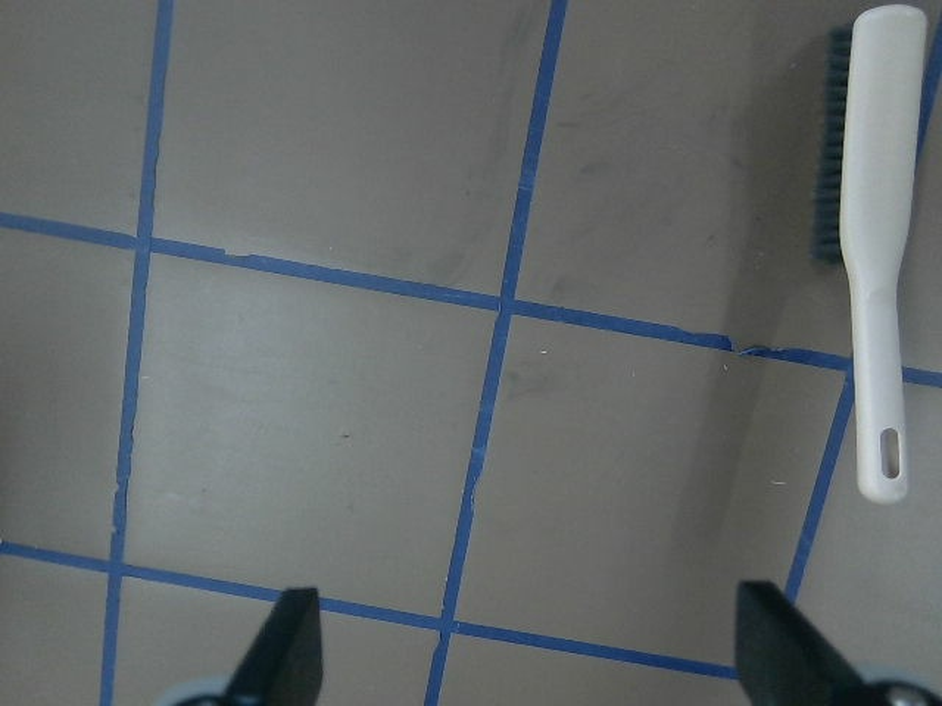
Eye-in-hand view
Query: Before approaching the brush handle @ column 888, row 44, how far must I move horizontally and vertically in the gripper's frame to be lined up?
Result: right 213 mm, up 207 mm
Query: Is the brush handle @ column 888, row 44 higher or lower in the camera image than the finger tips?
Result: higher
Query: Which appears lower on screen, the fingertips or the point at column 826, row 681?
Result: the point at column 826, row 681
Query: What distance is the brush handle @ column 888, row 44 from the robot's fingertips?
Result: 374 mm
